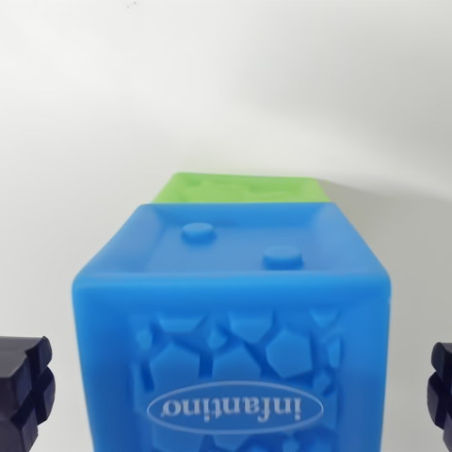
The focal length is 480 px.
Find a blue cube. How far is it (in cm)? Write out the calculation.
Location: (232, 320)
Endpoints: (77, 327), (387, 327)
Apparent size = 387 − 77 = 310 px
True size ≈ 5.3 cm
Depth = focal length × true size / apparent size = 480 × 5.3 / 310 = 8.2 cm
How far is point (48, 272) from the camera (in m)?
0.188
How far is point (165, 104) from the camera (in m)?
0.170
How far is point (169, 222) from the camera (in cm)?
11.7
